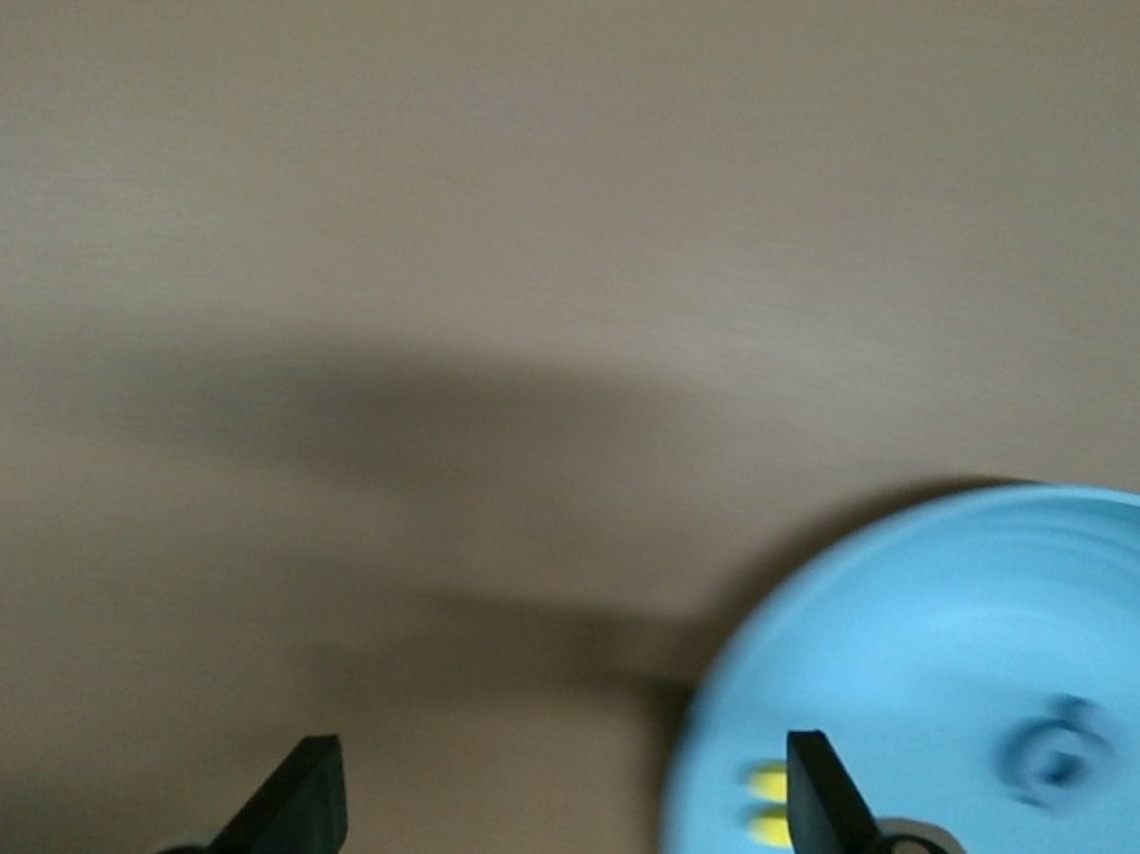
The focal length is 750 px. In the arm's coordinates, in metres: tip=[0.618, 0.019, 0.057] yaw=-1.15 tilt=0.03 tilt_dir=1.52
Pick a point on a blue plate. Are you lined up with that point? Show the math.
Blue plate: pixel (1006, 655)
Going straight down, the gripper lands at: (583, 645)
Error right in the image ≈ 0.125 m
Error up in the image ≈ -0.002 m
Image right, in the arm's axes = (cos(yaw), sin(yaw)) = (cos(-1.15), sin(-1.15)) = (0.408, -0.913)
Image up, in the arm's axes = (-sin(yaw), cos(yaw)) = (0.913, 0.408)
Move = error right × image right + error up × image up = 0.125 × (0.408, -0.913) + (-0.002) × (0.913, 0.408) = (0.049, -0.115) m
Goal = tip + move = (0.618, 0.019) + (0.049, -0.115) = (0.667, -0.096) m
Length of the move = √(0.049² + (-0.115)²) = 0.125 m
Lined up (within 0.02 m)? 0.125 ≥ 0.02, so no
